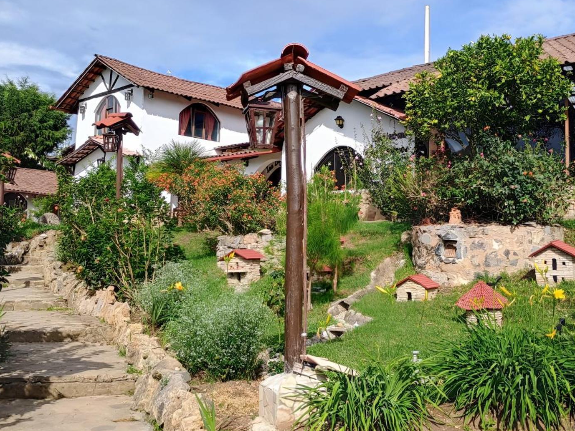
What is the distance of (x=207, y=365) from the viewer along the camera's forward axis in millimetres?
6468

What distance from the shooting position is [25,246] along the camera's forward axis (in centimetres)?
2006

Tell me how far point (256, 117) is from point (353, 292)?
4355 mm

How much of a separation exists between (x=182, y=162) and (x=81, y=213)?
576 centimetres

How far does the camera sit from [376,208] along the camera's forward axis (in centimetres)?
1500

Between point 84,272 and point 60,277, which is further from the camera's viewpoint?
point 60,277

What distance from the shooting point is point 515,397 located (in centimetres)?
481

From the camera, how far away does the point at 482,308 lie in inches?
276

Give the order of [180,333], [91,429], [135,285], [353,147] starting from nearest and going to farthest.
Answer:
[91,429], [180,333], [135,285], [353,147]

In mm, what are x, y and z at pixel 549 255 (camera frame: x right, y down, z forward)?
(3934, 598, 9296)

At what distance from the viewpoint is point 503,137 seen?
1178 centimetres

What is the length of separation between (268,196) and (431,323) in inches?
289

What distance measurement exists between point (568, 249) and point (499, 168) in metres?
1.87

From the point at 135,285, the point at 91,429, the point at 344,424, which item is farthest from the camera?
the point at 135,285

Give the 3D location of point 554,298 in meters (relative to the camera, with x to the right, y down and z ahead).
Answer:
(2.80, 0.87, 6.50)

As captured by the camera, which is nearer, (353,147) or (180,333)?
(180,333)

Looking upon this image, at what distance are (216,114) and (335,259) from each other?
1796 centimetres

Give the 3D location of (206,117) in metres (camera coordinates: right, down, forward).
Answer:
(-3.51, -4.26, 26.70)

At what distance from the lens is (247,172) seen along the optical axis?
20.5 metres

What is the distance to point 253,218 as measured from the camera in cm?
1336

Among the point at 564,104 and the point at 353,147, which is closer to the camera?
the point at 564,104

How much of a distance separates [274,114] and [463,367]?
3.35 metres

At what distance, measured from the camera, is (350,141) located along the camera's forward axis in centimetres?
1720
